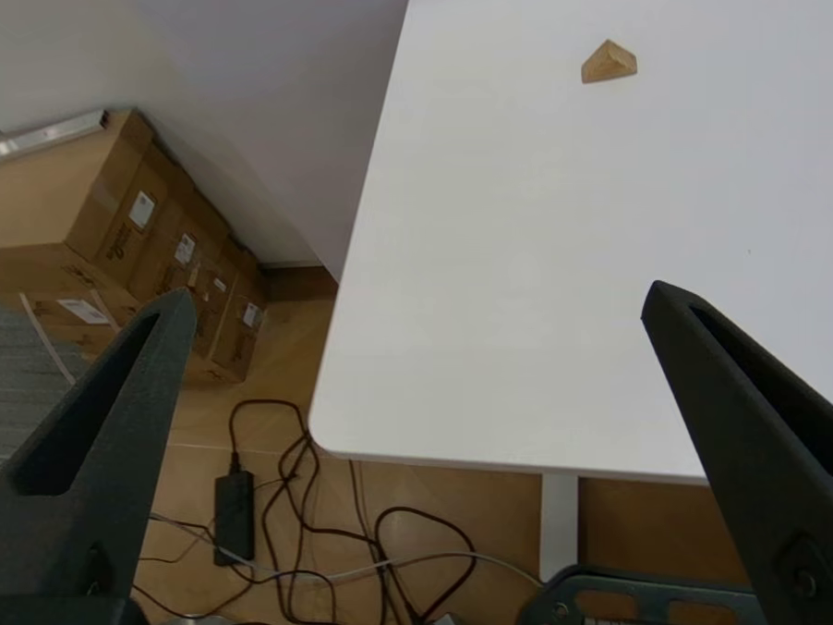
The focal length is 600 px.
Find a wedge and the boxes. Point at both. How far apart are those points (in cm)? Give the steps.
Wedge: at (607, 63), depth ≈ 53.4 cm
Boxes: at (88, 230), depth ≈ 100.5 cm
Offset in the image plane ≈ 70.5 cm
Depth offset = 100.5 − 53.4 = 47.1 cm
Straight-line distance = √(offset in the image plane² + depth offset²) = √(70.5² + 47.1²) = 84.8 cm
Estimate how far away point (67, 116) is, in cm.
115.6
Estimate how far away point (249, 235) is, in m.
1.439
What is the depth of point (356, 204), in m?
1.151
